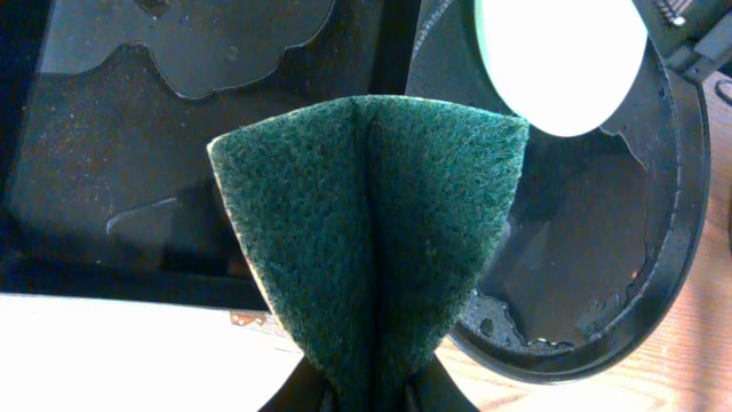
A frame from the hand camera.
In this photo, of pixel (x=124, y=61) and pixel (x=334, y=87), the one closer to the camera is pixel (x=124, y=61).
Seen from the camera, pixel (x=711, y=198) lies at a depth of 16.4 inches.
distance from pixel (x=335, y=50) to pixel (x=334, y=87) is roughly 0.9 inches
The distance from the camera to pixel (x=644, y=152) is 14.1 inches.
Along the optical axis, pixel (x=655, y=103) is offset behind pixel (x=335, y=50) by 4.9 inches.
